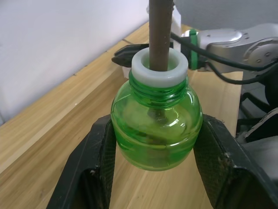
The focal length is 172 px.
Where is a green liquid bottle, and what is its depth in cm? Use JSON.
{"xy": [156, 131], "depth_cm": 6.9}
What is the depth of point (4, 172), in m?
0.20
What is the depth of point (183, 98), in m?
0.07
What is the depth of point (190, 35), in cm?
24.3
